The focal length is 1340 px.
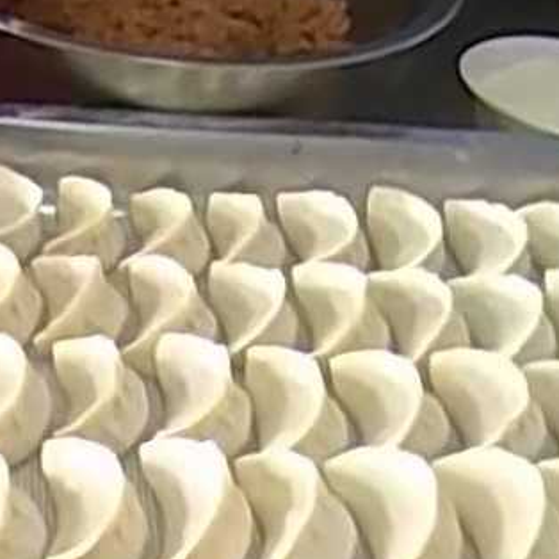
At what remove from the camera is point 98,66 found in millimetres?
572

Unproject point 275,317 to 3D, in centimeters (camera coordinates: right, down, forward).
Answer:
(-0.2, 1.4, 51.5)

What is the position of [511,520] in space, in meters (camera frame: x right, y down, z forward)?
(0.074, 0.077, 0.448)

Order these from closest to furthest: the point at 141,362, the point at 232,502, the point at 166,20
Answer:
the point at 232,502 → the point at 141,362 → the point at 166,20

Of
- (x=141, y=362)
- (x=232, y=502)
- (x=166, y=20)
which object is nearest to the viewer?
(x=232, y=502)

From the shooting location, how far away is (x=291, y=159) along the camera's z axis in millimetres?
599

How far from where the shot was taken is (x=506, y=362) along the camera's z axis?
1.689 feet

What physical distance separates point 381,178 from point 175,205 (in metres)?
0.103

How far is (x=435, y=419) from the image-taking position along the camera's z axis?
0.486m

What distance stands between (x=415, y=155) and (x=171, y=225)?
0.124 metres

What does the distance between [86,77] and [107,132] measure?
0.026 m

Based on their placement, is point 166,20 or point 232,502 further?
point 166,20

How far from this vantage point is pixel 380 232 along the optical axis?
596 mm

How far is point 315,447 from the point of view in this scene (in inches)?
18.40

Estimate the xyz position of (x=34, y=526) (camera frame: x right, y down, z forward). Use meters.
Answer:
(-0.076, 0.076, 0.415)

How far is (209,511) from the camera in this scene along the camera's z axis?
422 millimetres

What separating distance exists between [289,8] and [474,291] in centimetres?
21.0

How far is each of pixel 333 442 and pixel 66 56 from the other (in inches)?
8.17

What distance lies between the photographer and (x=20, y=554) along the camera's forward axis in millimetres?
405

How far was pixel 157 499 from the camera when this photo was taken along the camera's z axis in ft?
1.457

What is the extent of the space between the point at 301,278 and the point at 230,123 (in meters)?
0.087
